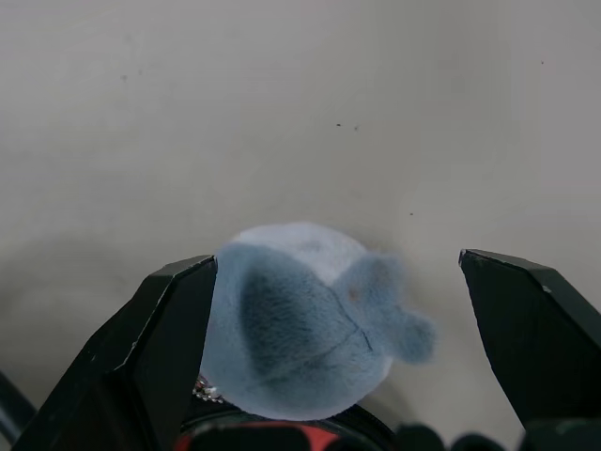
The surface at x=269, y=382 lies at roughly 108 mm from the camera.
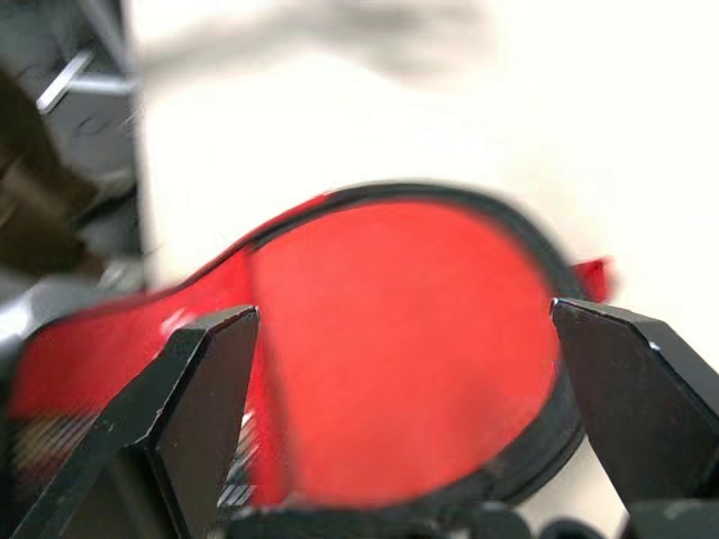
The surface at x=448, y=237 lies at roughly 228 mm from the camera.
